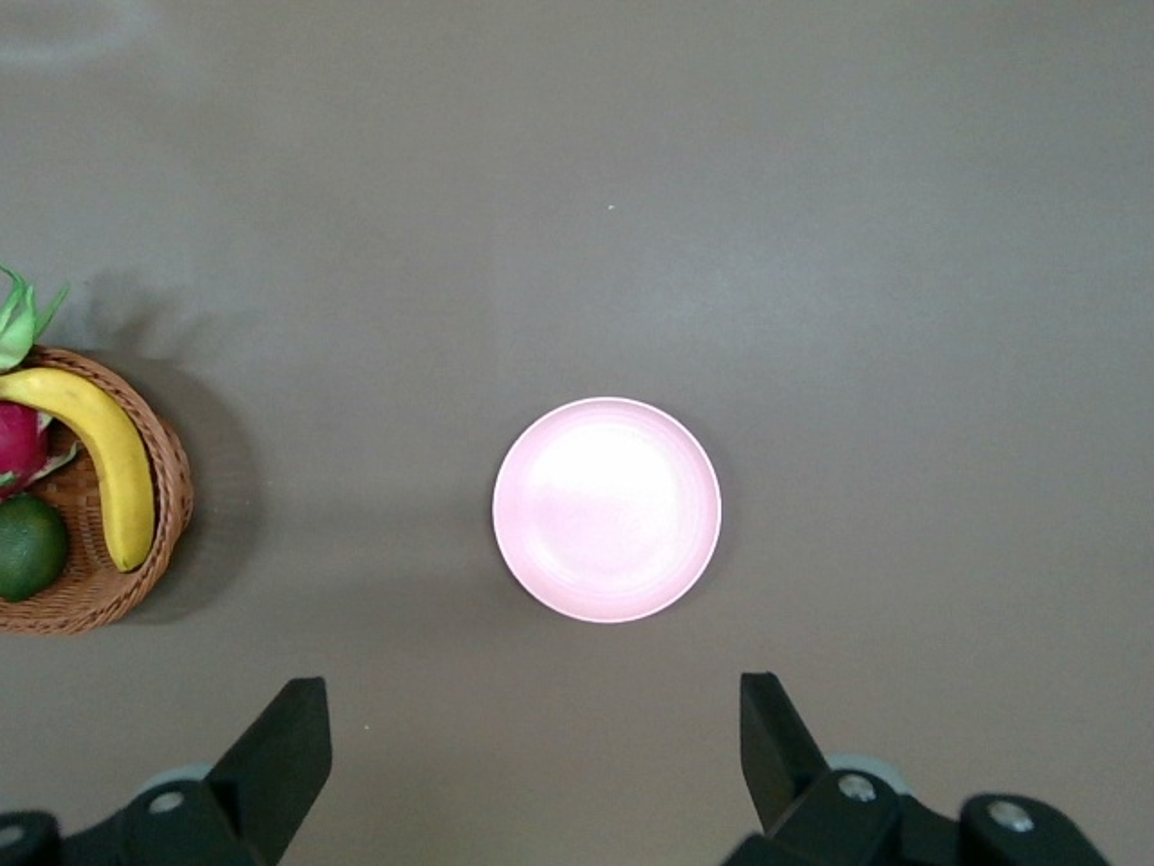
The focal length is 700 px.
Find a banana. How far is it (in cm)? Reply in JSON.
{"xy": [65, 396], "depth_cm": 56.0}
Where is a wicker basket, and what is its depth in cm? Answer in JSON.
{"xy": [91, 596], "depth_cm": 62.2}
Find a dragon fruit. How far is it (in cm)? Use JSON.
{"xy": [26, 460], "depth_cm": 57.4}
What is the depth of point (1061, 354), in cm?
59.7
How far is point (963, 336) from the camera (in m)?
0.600
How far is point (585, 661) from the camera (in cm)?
64.0
